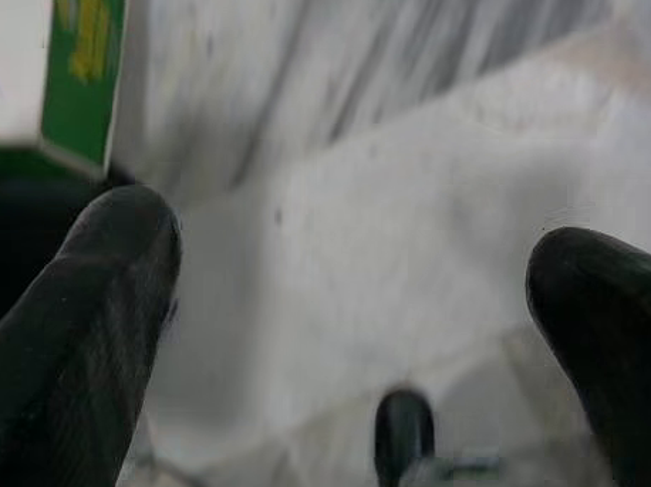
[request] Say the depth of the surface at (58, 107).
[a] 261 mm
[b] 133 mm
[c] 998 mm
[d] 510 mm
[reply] [d] 510 mm
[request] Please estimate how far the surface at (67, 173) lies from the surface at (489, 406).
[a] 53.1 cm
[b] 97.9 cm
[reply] [a] 53.1 cm
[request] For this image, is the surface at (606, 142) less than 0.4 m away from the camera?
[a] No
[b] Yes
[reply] [a] No
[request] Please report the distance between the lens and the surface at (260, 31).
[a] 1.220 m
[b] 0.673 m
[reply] [b] 0.673 m
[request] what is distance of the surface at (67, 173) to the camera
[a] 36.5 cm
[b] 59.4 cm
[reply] [b] 59.4 cm
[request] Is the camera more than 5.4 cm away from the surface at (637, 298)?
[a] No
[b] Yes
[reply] [b] Yes
